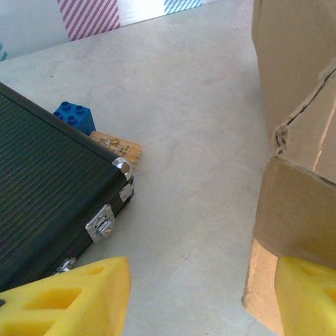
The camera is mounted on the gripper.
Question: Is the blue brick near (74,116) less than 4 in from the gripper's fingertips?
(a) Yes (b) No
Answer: b

